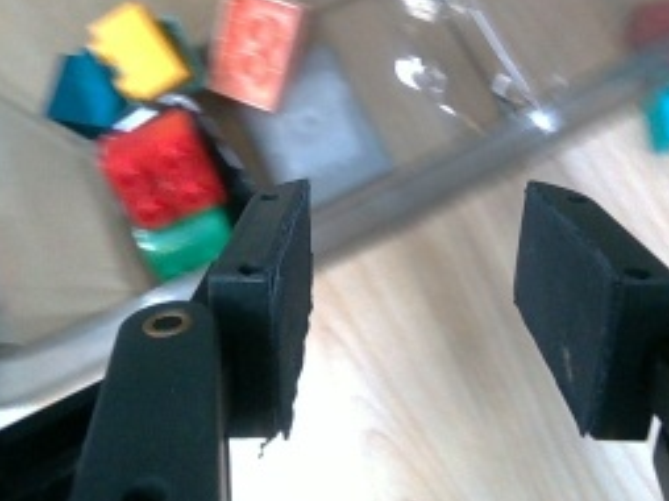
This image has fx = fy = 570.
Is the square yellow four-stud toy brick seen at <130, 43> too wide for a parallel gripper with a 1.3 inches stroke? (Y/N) N
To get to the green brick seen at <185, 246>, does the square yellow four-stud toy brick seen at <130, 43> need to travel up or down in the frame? down
